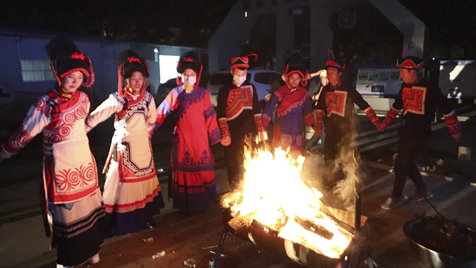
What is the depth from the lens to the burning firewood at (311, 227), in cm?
296.1
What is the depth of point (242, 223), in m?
3.170
